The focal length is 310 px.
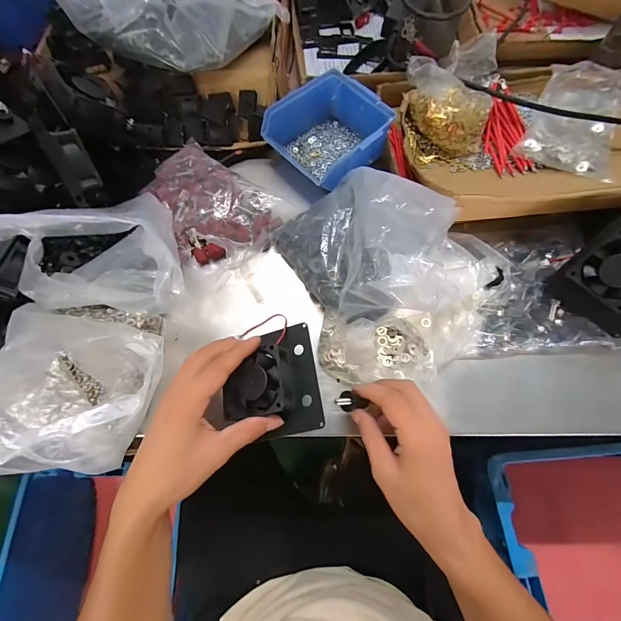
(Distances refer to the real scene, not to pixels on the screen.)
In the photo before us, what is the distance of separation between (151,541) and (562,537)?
0.798m

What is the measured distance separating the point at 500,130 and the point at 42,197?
23.01 inches

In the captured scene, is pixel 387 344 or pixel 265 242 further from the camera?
pixel 265 242

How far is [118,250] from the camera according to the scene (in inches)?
13.41

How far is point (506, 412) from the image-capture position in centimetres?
34.0

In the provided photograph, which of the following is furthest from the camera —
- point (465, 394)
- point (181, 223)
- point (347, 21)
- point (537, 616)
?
point (347, 21)

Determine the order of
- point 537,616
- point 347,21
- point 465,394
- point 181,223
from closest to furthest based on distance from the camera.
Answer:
point 537,616
point 465,394
point 181,223
point 347,21

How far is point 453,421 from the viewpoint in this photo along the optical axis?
341mm

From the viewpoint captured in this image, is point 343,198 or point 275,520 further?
point 275,520

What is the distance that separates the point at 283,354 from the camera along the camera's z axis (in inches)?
11.73

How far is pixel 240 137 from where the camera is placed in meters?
0.456

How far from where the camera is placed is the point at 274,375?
0.908ft

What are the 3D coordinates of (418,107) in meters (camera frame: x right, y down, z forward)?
(0.144, -0.271, 0.418)

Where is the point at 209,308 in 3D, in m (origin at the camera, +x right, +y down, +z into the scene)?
(-0.126, -0.002, 0.391)

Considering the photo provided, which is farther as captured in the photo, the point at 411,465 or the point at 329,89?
the point at 329,89

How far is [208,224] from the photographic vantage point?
38.9cm

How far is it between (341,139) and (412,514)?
18.18 inches

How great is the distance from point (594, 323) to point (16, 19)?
898 mm

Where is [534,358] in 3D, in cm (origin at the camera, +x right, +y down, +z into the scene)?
(25.1, 5.4, 35.1)

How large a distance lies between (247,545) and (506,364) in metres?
0.542

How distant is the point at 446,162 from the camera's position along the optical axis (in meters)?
0.427

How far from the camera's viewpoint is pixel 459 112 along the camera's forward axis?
39.4 centimetres

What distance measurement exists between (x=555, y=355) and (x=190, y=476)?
0.392 meters
